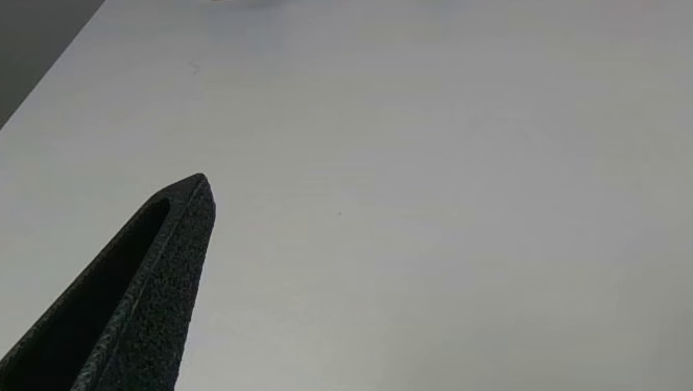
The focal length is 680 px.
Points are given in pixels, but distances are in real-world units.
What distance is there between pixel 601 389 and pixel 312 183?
0.560ft

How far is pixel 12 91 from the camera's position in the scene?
3.111ft

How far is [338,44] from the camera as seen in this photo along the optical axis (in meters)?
0.439

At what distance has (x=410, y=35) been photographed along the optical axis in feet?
1.406

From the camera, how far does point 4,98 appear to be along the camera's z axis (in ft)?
3.146

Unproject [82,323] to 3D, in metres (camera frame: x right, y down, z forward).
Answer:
(-0.033, 0.016, 0.090)

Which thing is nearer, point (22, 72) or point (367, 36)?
point (367, 36)

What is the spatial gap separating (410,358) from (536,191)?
102 mm

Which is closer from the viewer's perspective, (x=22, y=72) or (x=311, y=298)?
(x=311, y=298)

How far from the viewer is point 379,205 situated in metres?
0.314

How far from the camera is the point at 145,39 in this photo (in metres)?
0.495

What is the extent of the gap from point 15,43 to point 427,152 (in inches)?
28.83

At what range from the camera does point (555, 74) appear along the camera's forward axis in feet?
1.200

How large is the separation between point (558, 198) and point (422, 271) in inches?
2.83

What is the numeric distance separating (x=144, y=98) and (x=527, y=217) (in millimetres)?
255

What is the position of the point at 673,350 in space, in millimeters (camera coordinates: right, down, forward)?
(117, 55, 225)

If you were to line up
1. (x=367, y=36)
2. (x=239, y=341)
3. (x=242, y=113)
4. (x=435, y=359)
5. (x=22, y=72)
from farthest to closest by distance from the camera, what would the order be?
1. (x=22, y=72)
2. (x=367, y=36)
3. (x=242, y=113)
4. (x=239, y=341)
5. (x=435, y=359)

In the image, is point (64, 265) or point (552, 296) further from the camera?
point (64, 265)

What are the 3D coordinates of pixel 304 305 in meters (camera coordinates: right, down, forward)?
(-0.016, 0.045, 0.279)

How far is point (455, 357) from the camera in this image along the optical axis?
244 mm

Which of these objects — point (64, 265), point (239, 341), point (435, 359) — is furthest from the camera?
point (64, 265)

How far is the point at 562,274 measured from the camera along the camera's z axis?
0.261 m

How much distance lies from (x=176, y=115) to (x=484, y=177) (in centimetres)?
19.1
